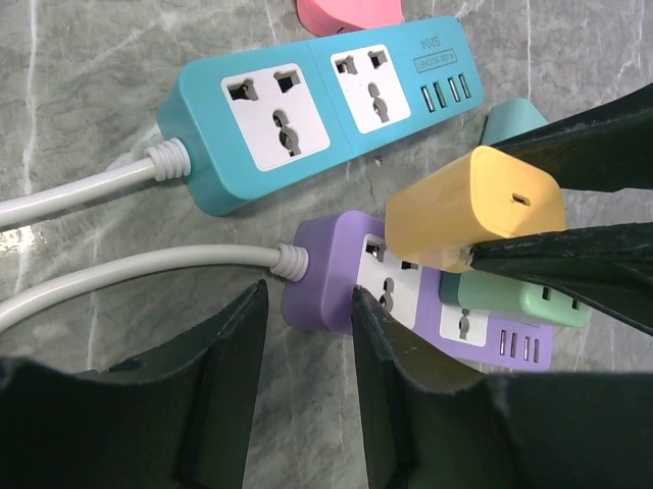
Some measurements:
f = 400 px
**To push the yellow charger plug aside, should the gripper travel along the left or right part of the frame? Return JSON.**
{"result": "right"}

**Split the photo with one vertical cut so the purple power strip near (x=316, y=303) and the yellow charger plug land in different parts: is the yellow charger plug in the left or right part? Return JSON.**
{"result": "right"}

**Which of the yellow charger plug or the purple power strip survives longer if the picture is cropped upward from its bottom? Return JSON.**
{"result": "the yellow charger plug"}

